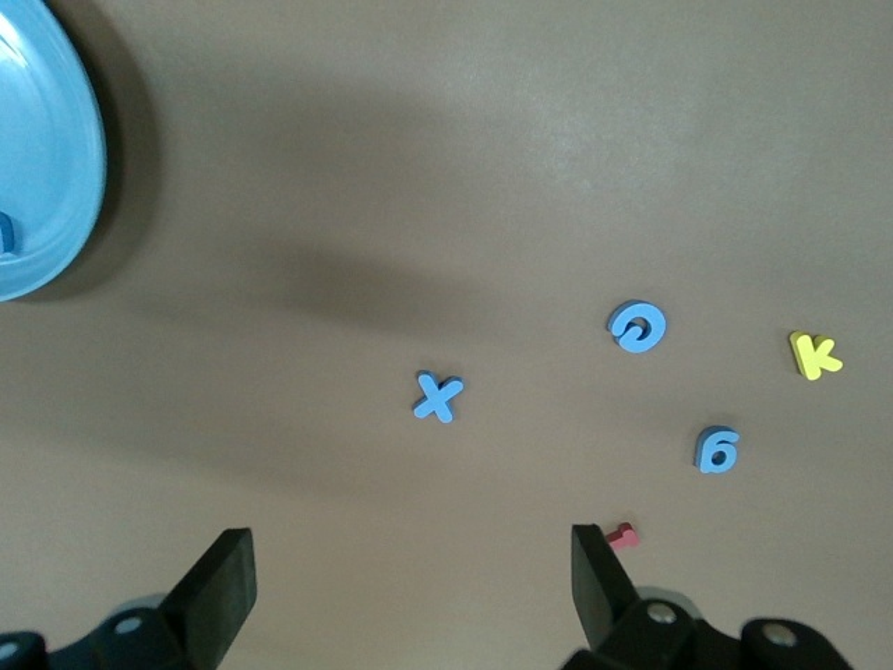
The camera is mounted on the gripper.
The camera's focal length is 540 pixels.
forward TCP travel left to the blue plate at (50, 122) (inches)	5.9
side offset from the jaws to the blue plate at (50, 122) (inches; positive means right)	-8.1
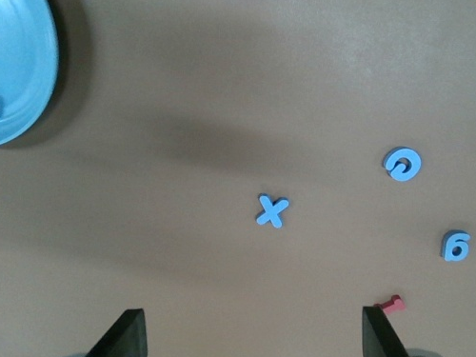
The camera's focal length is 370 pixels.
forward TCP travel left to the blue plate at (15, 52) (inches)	6.7
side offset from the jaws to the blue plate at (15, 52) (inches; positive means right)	-8.5
